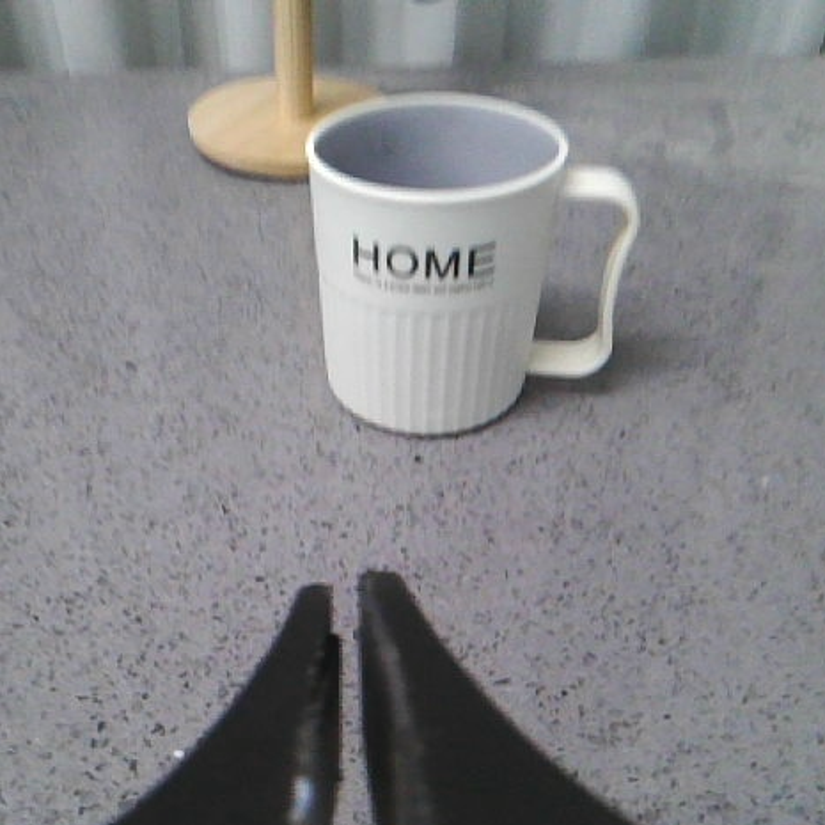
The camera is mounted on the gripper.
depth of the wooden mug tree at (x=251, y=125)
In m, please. approximately 0.51 m
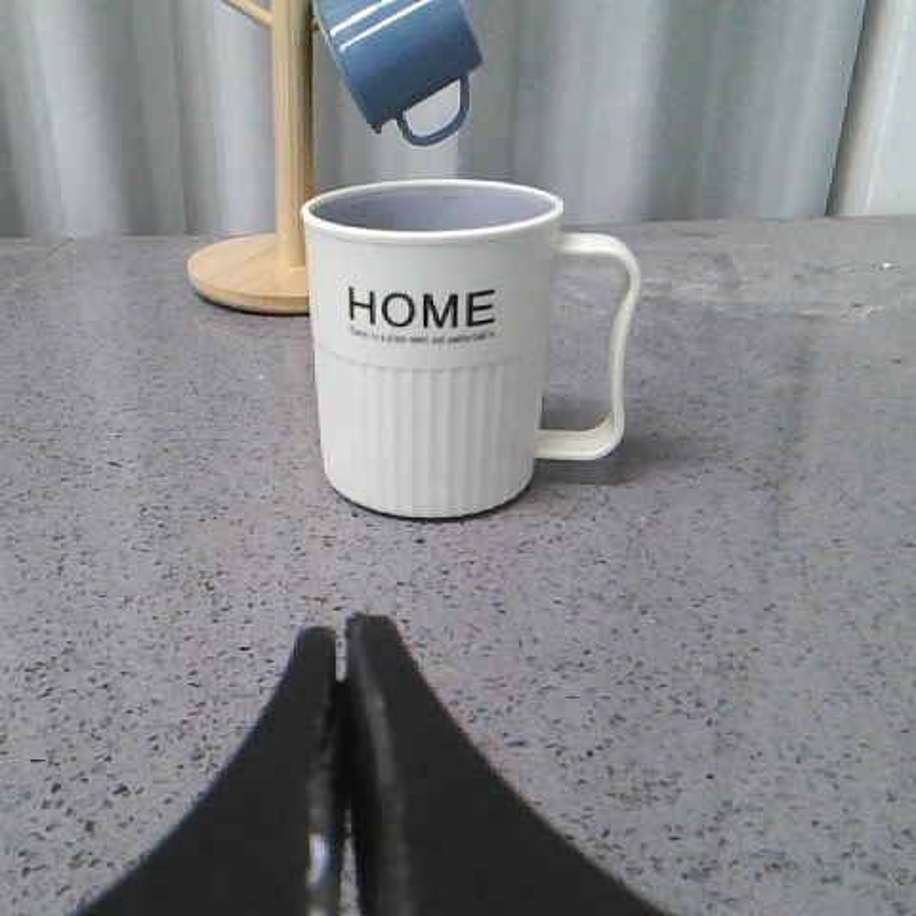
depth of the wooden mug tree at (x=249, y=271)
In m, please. approximately 0.54 m
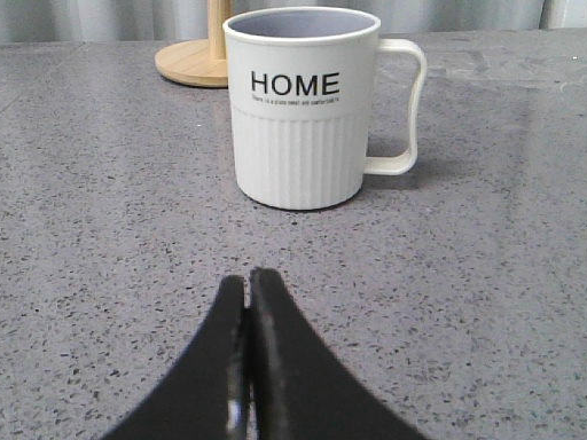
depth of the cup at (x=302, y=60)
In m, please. approximately 0.26 m
